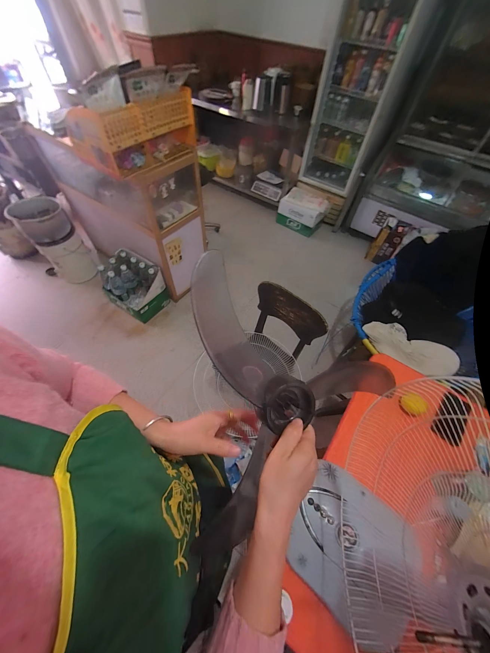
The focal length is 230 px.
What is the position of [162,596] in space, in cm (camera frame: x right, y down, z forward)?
(-8.1, 26.3, 22.7)

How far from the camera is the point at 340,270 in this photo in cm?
196.9

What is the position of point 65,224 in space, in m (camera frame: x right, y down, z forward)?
(-1.076, -0.610, 1.399)

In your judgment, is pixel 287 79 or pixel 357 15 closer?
pixel 357 15

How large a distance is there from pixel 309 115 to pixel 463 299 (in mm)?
1724

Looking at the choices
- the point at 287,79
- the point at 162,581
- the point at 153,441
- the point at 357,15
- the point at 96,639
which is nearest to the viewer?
the point at 96,639

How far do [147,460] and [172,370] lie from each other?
1.229m

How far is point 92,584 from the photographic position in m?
0.172

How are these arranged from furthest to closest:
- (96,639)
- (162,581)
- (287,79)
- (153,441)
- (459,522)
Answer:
(287,79)
(459,522)
(153,441)
(162,581)
(96,639)

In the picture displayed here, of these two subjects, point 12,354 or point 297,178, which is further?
point 297,178

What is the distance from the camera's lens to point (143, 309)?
4.864 feet

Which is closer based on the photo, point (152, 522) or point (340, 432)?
point (152, 522)

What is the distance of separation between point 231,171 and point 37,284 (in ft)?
6.808

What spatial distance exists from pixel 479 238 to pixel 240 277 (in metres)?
1.602

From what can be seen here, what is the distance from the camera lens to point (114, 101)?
34.80 inches

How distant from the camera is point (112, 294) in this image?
152.3 cm

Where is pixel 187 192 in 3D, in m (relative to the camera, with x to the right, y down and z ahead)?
(-0.398, -0.938, 1.630)

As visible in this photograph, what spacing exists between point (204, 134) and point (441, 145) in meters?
1.908

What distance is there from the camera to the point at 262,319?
112.3 cm

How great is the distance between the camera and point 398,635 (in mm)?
440

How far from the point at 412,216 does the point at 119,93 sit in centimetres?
194.2

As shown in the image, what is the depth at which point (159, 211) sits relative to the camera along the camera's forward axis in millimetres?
1293

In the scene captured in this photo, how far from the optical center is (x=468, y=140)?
162.9cm
